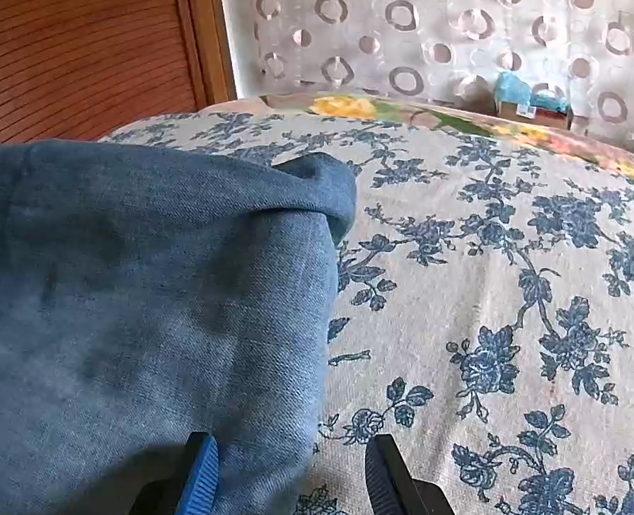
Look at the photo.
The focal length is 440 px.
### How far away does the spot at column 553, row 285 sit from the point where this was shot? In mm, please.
197 mm

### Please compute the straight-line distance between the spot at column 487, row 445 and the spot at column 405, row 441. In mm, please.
28 mm

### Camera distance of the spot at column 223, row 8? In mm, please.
2075 mm

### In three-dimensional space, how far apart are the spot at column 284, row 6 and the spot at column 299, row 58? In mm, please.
285 mm

